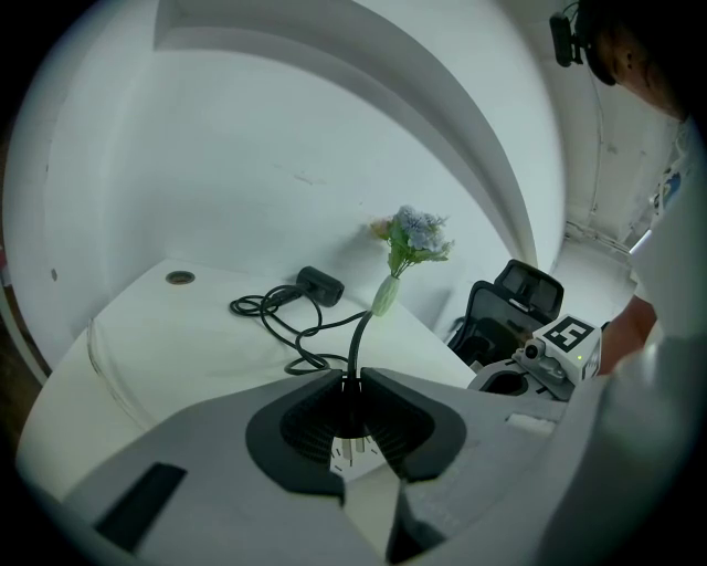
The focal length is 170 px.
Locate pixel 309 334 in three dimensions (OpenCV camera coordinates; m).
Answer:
(-0.086, 0.102, 0.314)

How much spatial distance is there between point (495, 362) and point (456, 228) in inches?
28.34

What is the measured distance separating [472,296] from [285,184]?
3.309ft

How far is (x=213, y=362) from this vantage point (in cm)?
17.9

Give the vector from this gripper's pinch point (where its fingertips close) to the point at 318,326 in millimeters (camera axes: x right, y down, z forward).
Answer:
(-82, 40, 232)

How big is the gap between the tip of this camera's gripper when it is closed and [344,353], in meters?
0.214

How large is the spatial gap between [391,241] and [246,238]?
0.391m

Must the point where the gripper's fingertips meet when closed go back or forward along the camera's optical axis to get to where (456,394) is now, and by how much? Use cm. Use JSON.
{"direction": "back", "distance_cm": 4.8}

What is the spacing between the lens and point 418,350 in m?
0.404

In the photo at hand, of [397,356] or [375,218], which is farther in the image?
[375,218]

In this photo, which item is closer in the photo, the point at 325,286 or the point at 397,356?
the point at 397,356

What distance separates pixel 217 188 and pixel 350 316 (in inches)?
18.95

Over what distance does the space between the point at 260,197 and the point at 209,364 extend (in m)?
0.386

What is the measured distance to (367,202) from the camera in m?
0.490

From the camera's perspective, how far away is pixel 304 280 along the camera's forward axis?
0.429 m

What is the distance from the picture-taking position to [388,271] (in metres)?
0.631

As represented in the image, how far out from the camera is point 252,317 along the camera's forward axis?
0.290 meters

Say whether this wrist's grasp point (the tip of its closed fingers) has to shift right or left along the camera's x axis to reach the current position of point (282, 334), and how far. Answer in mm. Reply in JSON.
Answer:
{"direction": "left", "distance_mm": 140}

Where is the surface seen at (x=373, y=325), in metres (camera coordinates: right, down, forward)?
(0.055, 0.118, 0.445)

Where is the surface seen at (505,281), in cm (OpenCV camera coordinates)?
(75.1, -0.5, 66.1)

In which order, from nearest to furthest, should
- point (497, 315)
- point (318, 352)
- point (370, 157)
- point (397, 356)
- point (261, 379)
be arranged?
point (261, 379) < point (318, 352) < point (397, 356) < point (370, 157) < point (497, 315)

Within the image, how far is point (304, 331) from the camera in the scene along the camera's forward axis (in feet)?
1.010

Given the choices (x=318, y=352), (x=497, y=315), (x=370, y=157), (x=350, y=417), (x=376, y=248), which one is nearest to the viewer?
(x=350, y=417)

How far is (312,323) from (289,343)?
86 mm

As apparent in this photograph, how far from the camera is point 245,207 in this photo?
14.30 inches

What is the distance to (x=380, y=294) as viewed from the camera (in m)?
0.484

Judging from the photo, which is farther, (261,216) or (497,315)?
(497,315)
